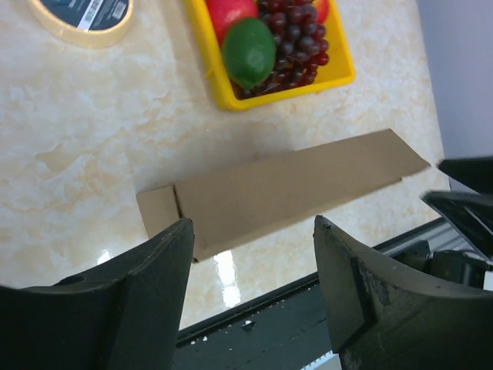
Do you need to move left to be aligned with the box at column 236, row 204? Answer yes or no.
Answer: yes
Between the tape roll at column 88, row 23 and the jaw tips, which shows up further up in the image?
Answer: the tape roll at column 88, row 23
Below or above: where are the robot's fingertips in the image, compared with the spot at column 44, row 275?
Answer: above
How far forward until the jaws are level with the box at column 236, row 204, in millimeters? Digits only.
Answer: 54
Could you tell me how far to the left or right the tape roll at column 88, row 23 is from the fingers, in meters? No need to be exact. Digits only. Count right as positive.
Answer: -0.18
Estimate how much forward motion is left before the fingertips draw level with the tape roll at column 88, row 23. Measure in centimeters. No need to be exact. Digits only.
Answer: 27
